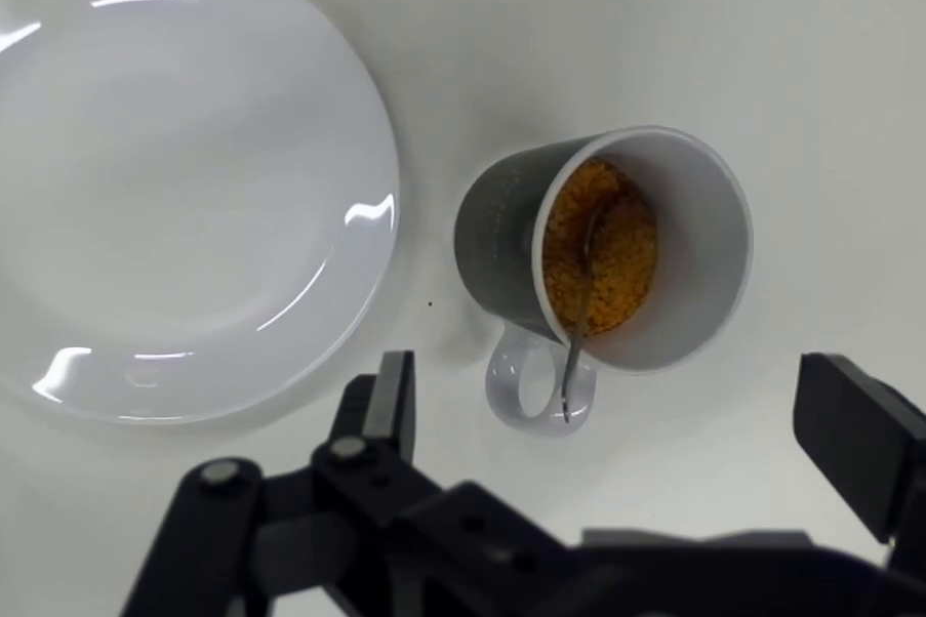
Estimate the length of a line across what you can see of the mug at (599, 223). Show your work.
Physical size ≈ 8.8 cm
Edge pixels: (580, 138), (633, 372)
Apparent size = √((633 − 580)² + (372 − 138)²) = 240 px
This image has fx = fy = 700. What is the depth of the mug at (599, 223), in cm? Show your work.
Depth = focal length × physical size / apparent size = 700 × 8.8 / 240 = 25.7 cm
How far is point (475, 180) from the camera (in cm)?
32.9
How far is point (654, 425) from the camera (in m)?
0.372
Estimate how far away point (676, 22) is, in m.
0.350
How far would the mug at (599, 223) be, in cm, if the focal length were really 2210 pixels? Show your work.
Depth = focal length × physical size / apparent size = 2210 × 8.8 / 240 = 81.0 cm
